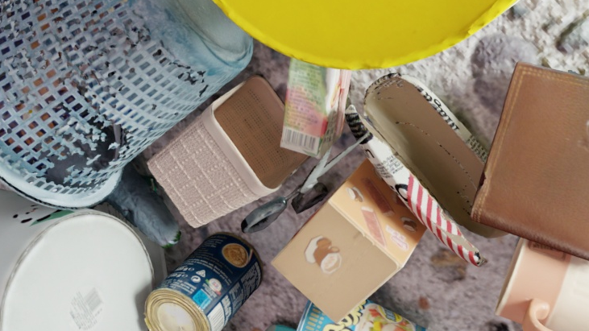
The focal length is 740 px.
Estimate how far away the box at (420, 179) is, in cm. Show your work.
Edges: (367, 89), (505, 234)
Actual size ≈ 15.9 cm
Size in the image = √((505 − 367)² + (234 − 89)²) = 200 px
Depth = focal length × actual size ÷ size in the image = 740 × 15.9 ÷ 200 = 58.8 cm
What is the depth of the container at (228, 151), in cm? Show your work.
Edges: (163, 191), (284, 105)
Actual size ≈ 13.3 cm
Size in the image = √((284 − 163)² + (191 − 105)²) = 148 px
Depth = focal length × actual size ÷ size in the image = 740 × 13.3 ÷ 148 = 66.5 cm
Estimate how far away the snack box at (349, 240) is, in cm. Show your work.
Edges: (395, 193), (300, 293)
Actual size ≈ 11.7 cm
Size in the image = √((395 − 300)² + (293 − 193)²) = 138 px
Depth = focal length × actual size ÷ size in the image = 740 × 11.7 ÷ 138 = 62.7 cm
